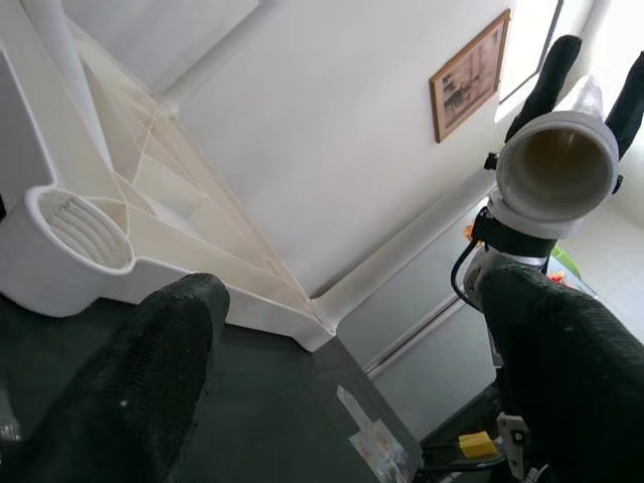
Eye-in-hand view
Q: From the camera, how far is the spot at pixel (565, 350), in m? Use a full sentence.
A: Relative to the camera, the spot at pixel (565, 350) sits at a depth of 0.068m.
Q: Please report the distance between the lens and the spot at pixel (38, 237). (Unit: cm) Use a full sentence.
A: The spot at pixel (38, 237) is at a depth of 16.4cm.
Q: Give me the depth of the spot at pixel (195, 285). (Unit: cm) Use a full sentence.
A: From the lens, the spot at pixel (195, 285) is about 9.1cm away.
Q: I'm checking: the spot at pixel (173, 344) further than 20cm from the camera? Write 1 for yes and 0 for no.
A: 0
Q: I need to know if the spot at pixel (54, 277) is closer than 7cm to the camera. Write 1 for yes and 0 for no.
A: 0
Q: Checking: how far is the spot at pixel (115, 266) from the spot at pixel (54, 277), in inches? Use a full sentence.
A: In the real scene, the spot at pixel (115, 266) and the spot at pixel (54, 277) are separated by 1.0in, point to point.
